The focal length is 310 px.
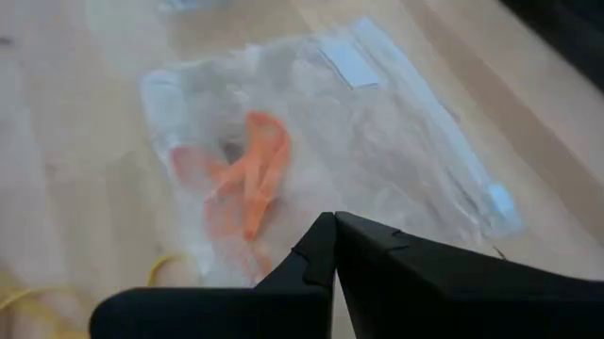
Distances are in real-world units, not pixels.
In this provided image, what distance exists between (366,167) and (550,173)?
105 mm

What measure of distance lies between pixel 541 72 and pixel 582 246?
116 millimetres

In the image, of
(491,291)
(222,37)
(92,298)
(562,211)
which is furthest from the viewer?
(222,37)

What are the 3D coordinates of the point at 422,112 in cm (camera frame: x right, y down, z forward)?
(7.1, -3.6, 18.3)

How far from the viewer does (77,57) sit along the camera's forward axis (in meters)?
0.191

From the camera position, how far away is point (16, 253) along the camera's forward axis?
0.465 ft

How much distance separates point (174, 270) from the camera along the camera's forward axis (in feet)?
0.463

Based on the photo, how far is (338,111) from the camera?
0.593ft

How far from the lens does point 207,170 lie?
0.162 m

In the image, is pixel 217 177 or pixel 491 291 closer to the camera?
pixel 491 291

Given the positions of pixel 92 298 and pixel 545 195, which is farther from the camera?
pixel 545 195

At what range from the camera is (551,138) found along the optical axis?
180 millimetres

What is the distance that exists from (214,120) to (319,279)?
0.140 metres

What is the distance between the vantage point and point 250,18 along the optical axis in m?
0.210

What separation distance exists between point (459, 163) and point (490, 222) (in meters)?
0.035

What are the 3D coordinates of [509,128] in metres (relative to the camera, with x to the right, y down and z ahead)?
(0.123, -0.026, 0.181)

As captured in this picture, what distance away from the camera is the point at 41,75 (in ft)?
0.605

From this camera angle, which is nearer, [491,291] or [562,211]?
[491,291]

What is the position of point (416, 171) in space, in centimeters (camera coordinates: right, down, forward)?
(6.2, 0.0, 16.7)

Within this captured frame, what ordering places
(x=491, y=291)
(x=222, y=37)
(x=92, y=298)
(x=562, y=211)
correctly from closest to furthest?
(x=491, y=291)
(x=92, y=298)
(x=562, y=211)
(x=222, y=37)

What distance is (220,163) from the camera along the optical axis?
0.538 feet

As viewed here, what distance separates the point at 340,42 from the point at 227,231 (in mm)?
142

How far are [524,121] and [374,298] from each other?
0.577 ft
